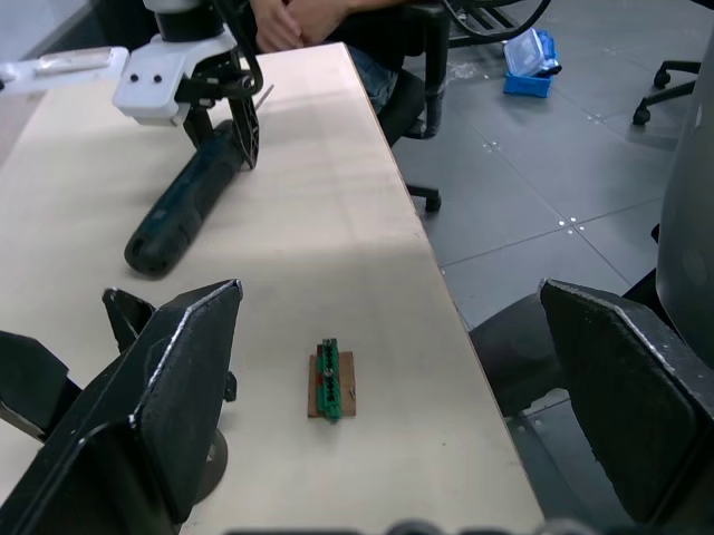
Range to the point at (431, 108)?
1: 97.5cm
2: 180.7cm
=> 1
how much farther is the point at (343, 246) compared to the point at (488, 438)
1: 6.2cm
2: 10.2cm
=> 2
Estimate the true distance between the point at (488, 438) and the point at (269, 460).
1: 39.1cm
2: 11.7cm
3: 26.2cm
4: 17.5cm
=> 2
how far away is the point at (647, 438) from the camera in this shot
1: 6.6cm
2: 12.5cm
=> 1
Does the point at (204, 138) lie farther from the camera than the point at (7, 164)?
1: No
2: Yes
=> 1
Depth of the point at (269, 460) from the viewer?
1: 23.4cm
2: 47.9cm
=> 1
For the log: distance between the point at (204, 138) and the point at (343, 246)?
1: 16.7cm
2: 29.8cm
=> 1
